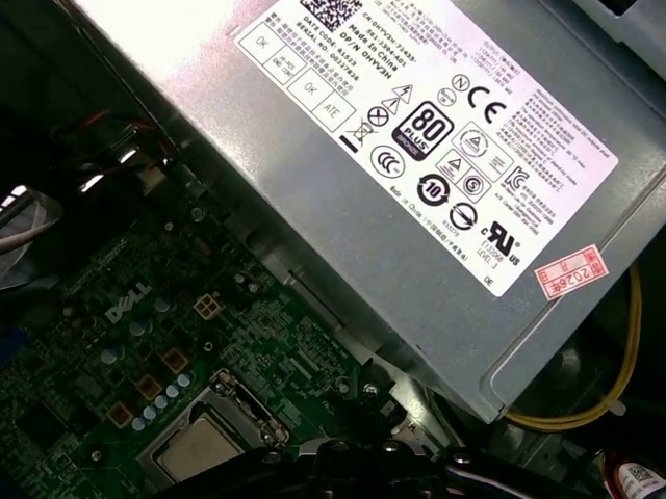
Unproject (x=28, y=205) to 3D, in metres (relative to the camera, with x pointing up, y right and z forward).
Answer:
(0.020, -0.122, 0.163)

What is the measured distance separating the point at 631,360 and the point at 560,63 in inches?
4.80

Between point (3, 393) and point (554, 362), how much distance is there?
0.297m

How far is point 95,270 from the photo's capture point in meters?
0.216

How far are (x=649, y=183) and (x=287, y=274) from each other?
171mm

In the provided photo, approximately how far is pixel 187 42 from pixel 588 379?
0.860 ft

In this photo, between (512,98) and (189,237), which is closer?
(512,98)

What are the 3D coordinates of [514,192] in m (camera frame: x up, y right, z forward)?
(0.013, 0.038, 0.087)

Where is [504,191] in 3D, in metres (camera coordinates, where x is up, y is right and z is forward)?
(0.013, 0.036, 0.087)

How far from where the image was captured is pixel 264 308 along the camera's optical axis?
221 mm

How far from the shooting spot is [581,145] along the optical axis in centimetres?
9.0

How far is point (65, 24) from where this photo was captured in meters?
0.119

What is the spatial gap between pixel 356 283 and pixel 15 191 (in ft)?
0.512

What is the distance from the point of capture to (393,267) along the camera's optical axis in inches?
3.28

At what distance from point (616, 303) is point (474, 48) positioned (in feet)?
0.586

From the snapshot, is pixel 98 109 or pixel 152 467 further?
pixel 152 467

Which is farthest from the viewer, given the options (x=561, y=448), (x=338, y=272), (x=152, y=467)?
(x=561, y=448)

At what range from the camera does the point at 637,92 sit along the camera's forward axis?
92mm

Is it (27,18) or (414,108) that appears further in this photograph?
(27,18)

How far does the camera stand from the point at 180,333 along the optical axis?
0.215 meters

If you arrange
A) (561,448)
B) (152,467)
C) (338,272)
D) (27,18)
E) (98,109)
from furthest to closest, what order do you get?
(561,448)
(152,467)
(98,109)
(27,18)
(338,272)

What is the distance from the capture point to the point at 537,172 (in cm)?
8.8

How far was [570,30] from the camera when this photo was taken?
9.3 centimetres
